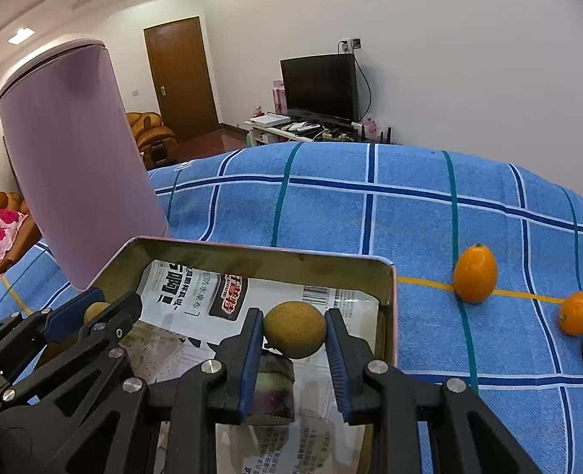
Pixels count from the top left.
Input: From the camera, how far is the surface at <354, 329>?
Output: It's roughly 16 cm from the lens.
Input: Which is farther out, the surface at <119, 97> or the surface at <148, 145>?
Output: The surface at <148, 145> is deeper.
Input: Is the surface at <394, 250> in excess of 10 cm from the lens? (Y/N)
Output: Y
